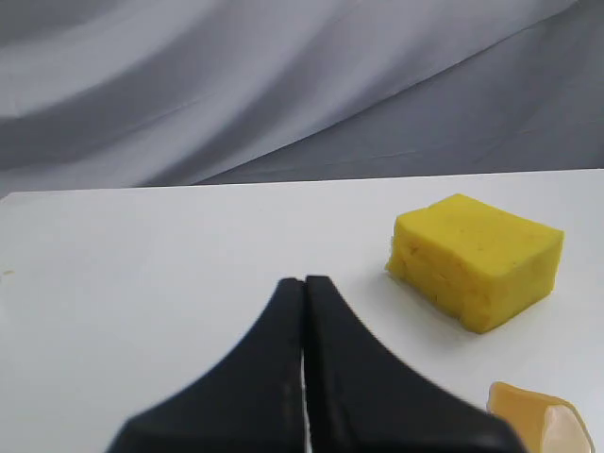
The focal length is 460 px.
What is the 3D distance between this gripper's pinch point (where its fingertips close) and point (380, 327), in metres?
0.303

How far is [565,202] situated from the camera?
0.579 meters

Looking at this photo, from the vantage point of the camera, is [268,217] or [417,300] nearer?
[417,300]

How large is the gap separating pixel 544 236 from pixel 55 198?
653mm

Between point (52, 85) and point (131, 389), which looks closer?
point (131, 389)

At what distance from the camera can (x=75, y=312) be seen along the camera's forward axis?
0.456 metres

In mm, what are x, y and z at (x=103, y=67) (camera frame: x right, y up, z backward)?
(-443, 310, -1053)

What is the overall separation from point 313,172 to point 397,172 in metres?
0.215

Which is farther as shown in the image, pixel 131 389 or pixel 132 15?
pixel 132 15

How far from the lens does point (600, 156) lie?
3.828 ft

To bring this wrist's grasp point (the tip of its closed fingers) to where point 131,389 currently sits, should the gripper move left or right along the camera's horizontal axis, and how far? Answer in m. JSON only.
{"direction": "left", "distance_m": 0.133}

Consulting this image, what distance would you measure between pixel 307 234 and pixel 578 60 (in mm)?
895

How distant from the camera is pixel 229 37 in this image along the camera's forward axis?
1026mm

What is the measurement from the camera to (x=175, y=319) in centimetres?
43.6

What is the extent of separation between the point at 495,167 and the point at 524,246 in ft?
2.815

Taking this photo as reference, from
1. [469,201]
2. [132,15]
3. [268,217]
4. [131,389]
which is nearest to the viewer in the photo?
[131,389]

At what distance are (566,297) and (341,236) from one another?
233mm

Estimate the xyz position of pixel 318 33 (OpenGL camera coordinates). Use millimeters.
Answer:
(40, 380, -1030)

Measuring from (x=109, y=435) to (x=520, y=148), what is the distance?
1.121 meters

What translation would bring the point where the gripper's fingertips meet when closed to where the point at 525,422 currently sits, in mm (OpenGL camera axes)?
(148, -113, -194)

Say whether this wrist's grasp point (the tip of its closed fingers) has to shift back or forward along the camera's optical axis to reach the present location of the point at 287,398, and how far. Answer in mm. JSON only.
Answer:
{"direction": "back", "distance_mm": 57}

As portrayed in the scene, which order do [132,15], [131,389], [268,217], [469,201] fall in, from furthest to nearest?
1. [132,15]
2. [268,217]
3. [469,201]
4. [131,389]

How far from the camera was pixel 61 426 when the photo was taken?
1.115ft

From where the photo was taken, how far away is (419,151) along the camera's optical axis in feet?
3.819

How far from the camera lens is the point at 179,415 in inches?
2.25

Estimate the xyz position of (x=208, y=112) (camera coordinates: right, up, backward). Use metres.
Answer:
(-0.218, 0.220, -1.101)

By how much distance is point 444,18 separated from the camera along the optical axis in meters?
1.027
